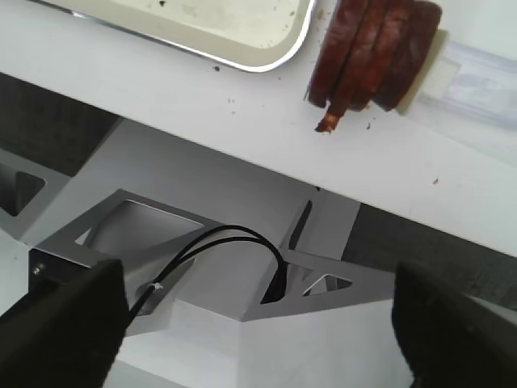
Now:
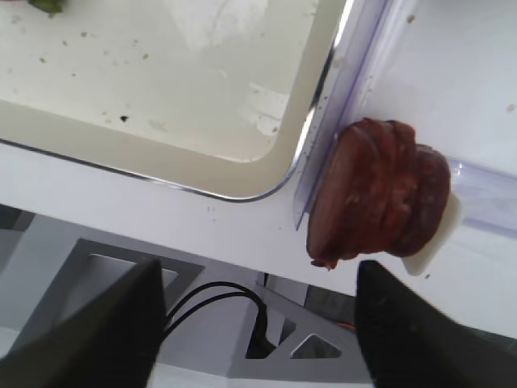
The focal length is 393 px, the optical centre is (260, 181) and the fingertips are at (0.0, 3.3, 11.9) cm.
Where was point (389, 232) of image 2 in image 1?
[381, 60]
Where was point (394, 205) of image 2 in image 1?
[385, 31]
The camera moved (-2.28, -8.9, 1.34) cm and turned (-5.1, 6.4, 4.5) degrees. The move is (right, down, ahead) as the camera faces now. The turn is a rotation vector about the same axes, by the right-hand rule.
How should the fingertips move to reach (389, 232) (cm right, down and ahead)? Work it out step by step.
Match in image 1: (381, 60)
Lens distortion: small
With the camera's turn undone = (381, 60) rotated by (5.1, -6.4, -4.5) degrees = (326, 17)
Shift in y = 17 − 232 = -215 px
Pixels from centre = 17 − 181 = -164 px
Depth = (focal length × move down − pixels from centre × move ahead) ÷ shift = (393 × (-8.9) − (-164) × 1.34) ÷ (-215) = (-3497.7 − (-219.76)) ÷ (-215) = -3277.94 ÷ (-215) = 15.2 cm
Right of the camera = (x − centre x) × depth ÷ focal length = (389 − 260) × 15.2 ÷ 393 = 5.0 cm
Down from the camera = (y − centre y) × depth ÷ focal length = (232 − 181) × 15.2 ÷ 393 = 2.0 cm
From the fingertips = (right, down, depth) − fingertips = (5.0, 2.0, 15.2) − (0.0, 3.3, 11.9) = (5.0, -1.3, 3.3) cm
Would closing now pinch that exact spot? no
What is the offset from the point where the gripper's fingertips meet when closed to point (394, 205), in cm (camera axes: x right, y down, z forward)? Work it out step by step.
Match in image 1: (385, 31)
Lens distortion: small
With the camera's turn undone = (385, 31) rotated by (5.1, -6.4, -4.5) degrees = (329, -14)
Shift in y = -14 − 205 = -219 px
Pixels from centre = -14 − 181 = -195 px
Depth = (focal length × move down − pixels from centre × move ahead) ÷ shift = (393 × (-8.9) − (-195) × 1.34) ÷ (-219) = (-3497.7 − (-261.3)) ÷ (-219) = -3236.4 ÷ (-219) = 14.8 cm
Right of the camera = (x − centre x) × depth ÷ focal length = (394 − 260) × 14.8 ÷ 393 = 5.0 cm
Down from the camera = (y − centre y) × depth ÷ focal length = (205 − 181) × 14.8 ÷ 393 = 0.9 cm
From the fingertips = (right, down, depth) − fingertips = (5.0, 0.9, 14.8) − (0.0, 3.3, 11.9) = (5.0, -2.4, 2.9) cm
Would closing now pinch that exact spot? no
